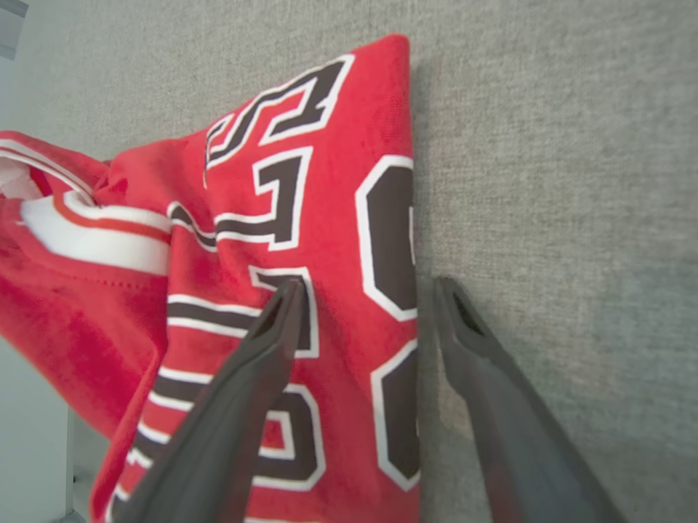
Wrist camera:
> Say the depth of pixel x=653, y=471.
8.2 cm.
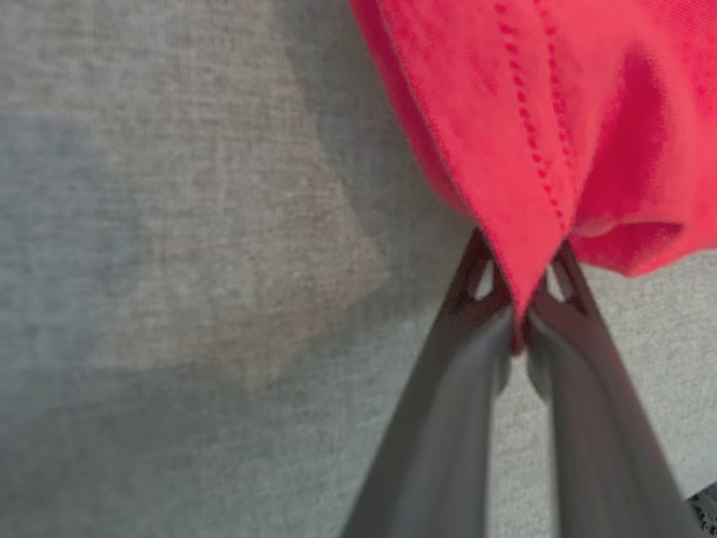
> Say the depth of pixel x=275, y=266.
9.5 cm.
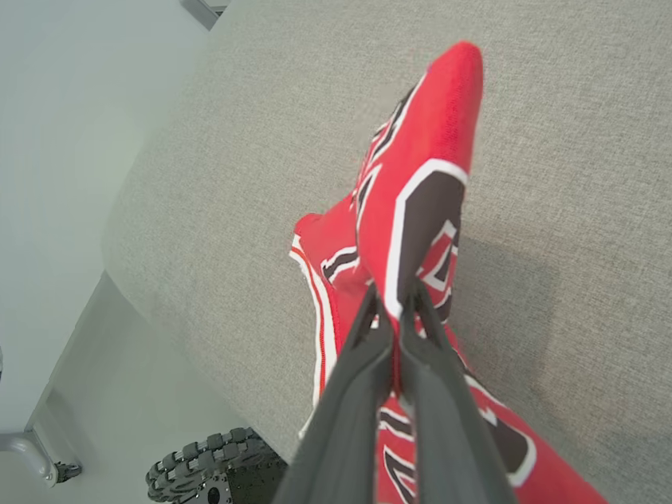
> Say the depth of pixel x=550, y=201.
22.4 cm.
